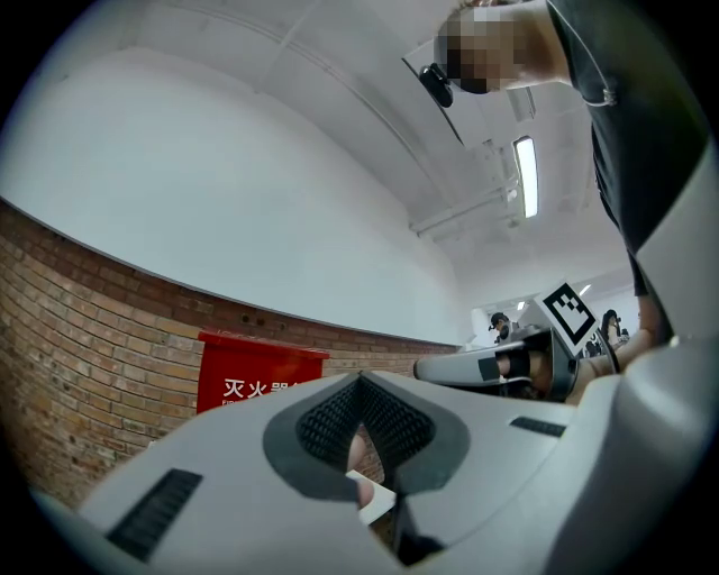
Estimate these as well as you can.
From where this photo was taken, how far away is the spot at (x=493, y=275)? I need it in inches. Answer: Looks like 109.5 in.
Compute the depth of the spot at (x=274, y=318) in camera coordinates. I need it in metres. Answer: It's 0.814 m away.
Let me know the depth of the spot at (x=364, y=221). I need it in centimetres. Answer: It's about 136.4 cm away.
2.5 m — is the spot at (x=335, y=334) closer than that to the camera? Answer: Yes.
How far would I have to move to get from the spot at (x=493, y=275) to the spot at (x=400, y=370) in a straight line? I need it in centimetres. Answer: Roughly 276.4 cm.
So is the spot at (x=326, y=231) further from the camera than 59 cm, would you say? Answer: Yes.
